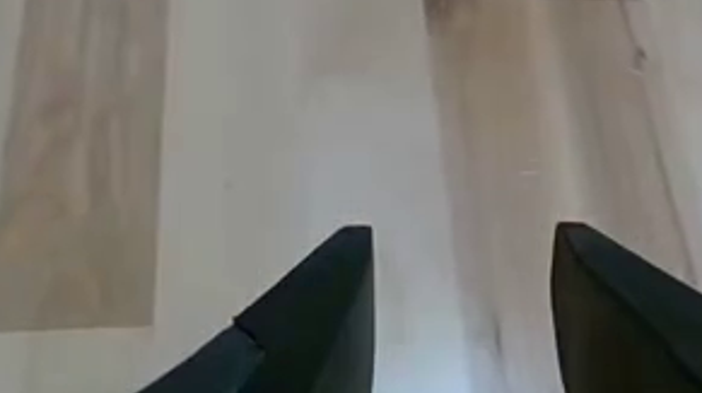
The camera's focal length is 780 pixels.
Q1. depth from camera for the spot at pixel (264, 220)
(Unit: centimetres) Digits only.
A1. 23.5

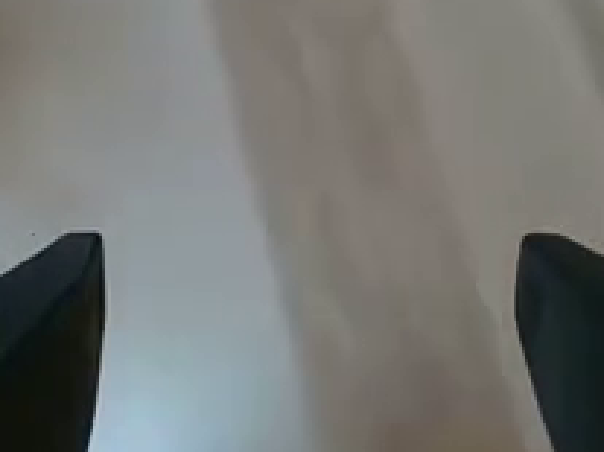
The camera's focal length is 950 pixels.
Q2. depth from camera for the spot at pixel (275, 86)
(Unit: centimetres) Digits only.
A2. 24.6

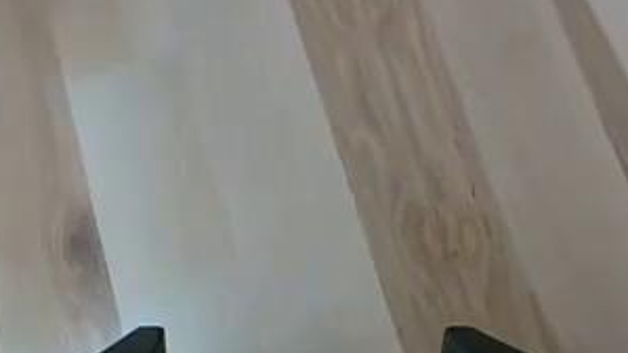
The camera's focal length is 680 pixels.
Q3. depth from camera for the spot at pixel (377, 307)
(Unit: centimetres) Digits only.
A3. 22.6

